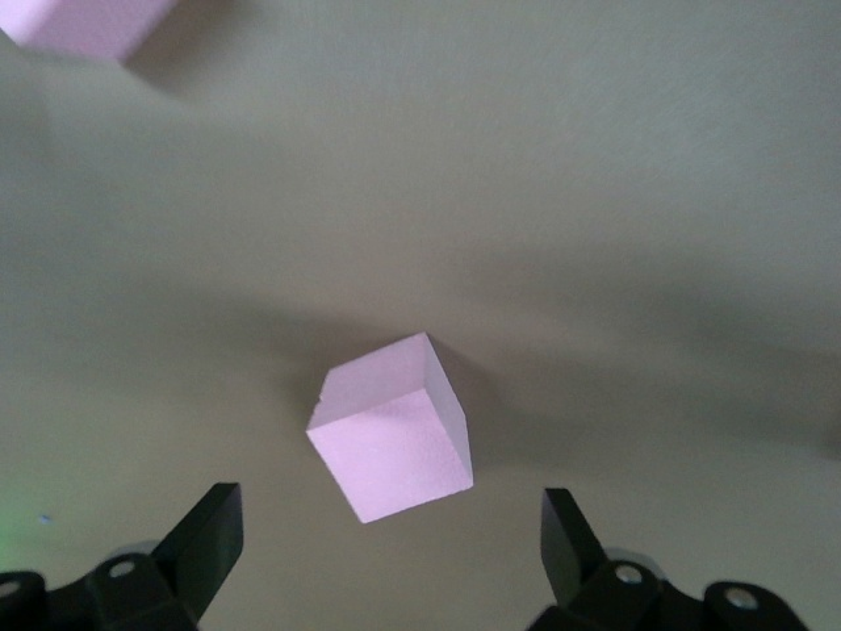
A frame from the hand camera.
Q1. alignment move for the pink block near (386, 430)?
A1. The move is 7 mm to the left and 6 mm up.

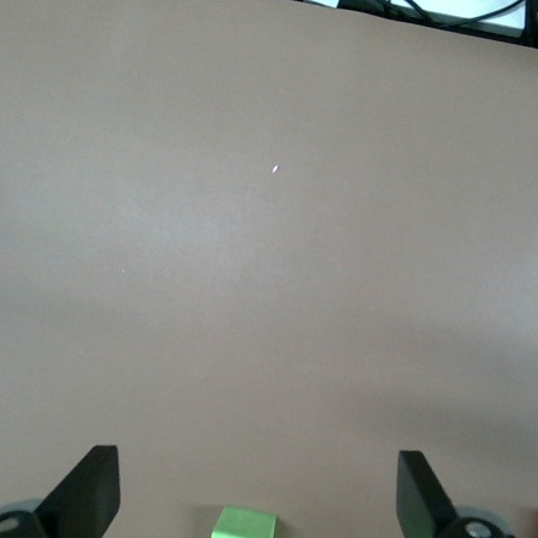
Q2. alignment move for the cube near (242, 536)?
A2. The move is 38 mm to the left and 212 mm down.

